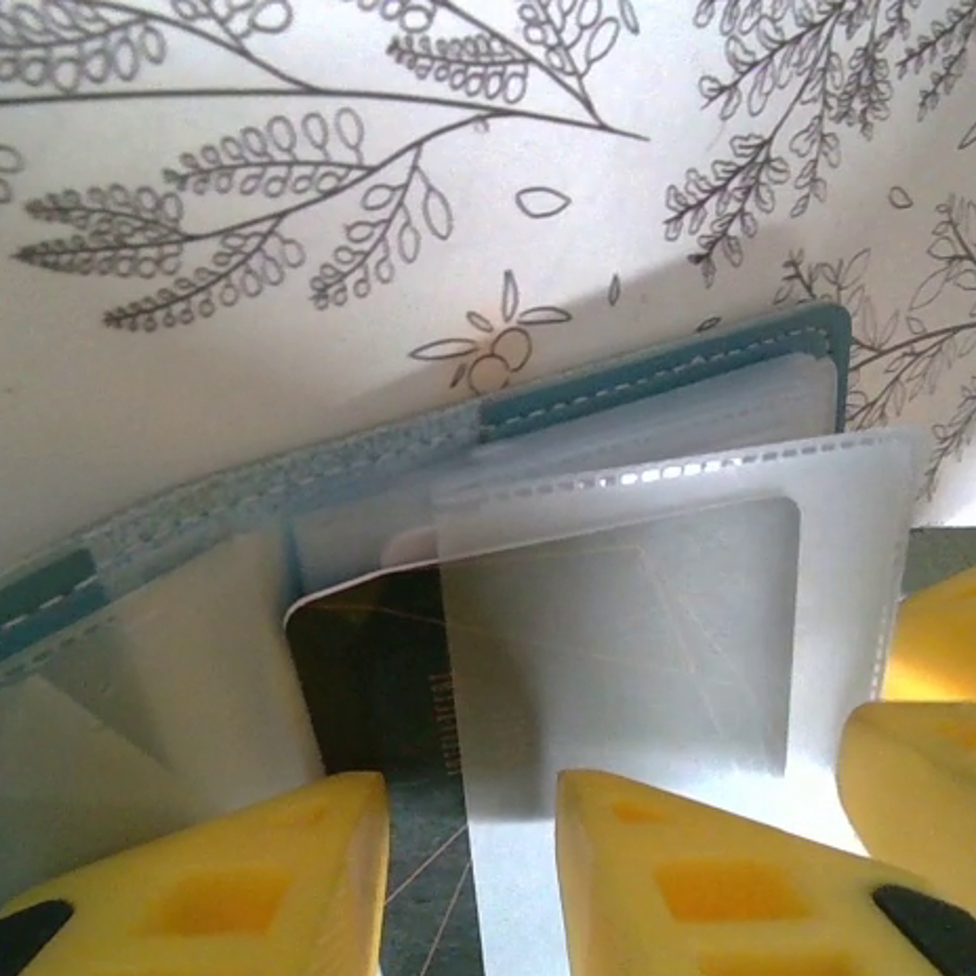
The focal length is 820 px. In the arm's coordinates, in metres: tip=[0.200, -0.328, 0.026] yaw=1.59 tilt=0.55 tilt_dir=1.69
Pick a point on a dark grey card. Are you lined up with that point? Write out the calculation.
Dark grey card: at (375, 684)
Going straight down, the gripper lands at: (468, 802)
Gap right in the picture ≈ -0.010 m
Gap up in the picture ≈ 0.018 m
Picture right, in the arm's axes = (cos(yaw), sin(yaw)) = (cos(1.59), sin(1.59)) = (-0.019, 1.000)
Picture up, in the arm's axes = (-sin(yaw), cos(yaw)) = (-1.000, -0.019)
Move = gap right × picture right + gap up × picture up = -0.010 × (-0.019, 1.000) + 0.018 × (-1.000, -0.019) = (-0.018, -0.010) m
Target = tip + move = (0.200, -0.328) + (-0.018, -0.010) = (0.182, -0.338) m
Distance to move = √((-0.018)² + (-0.010)²) = 0.021 m
Lined up (within 0.02 m)? 0.021 ≥ 0.02, so no
